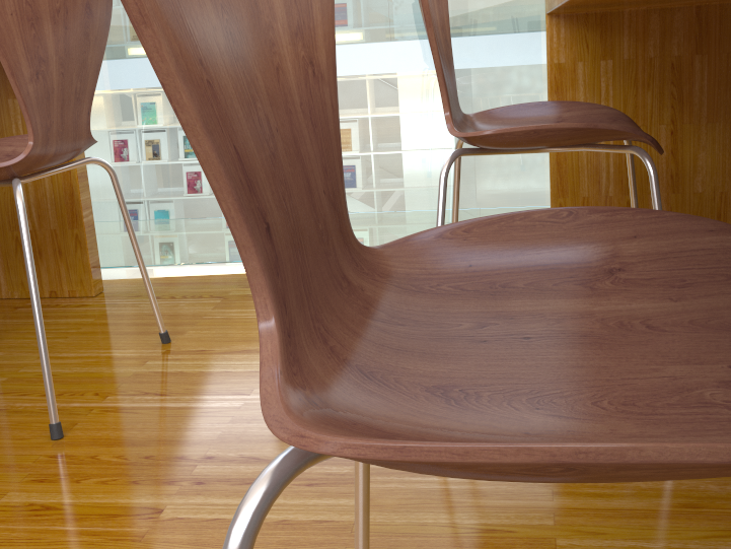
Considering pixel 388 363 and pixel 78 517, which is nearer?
pixel 388 363

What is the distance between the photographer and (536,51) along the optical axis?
1.96 metres

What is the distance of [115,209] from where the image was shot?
214 cm

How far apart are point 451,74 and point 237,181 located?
113 centimetres

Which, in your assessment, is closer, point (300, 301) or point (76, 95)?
point (300, 301)

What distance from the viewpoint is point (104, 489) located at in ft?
3.78

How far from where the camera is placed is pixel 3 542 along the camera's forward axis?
105cm

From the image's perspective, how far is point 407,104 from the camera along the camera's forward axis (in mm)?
2013

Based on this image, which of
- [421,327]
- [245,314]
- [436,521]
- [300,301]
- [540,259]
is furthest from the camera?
[245,314]

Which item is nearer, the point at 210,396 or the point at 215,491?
the point at 215,491

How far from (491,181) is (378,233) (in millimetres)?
288

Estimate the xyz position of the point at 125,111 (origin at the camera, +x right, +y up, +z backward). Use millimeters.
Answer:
(-554, 377, -2075)

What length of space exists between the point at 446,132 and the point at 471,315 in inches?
60.2

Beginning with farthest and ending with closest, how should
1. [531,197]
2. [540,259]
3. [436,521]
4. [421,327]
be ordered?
1. [531,197]
2. [436,521]
3. [540,259]
4. [421,327]

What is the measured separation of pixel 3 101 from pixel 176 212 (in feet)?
1.46

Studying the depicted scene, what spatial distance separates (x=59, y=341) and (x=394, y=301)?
4.48 ft

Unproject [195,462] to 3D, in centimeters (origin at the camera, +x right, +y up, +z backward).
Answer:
(-23, -25, -121)

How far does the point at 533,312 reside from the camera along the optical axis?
0.53m

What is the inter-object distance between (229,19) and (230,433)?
947 mm

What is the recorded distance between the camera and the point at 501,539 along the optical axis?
3.19 feet

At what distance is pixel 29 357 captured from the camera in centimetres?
168

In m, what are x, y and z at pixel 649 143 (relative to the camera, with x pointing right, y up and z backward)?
(0.40, 0.18, -1.25)

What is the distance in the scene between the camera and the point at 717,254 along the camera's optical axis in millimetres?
582
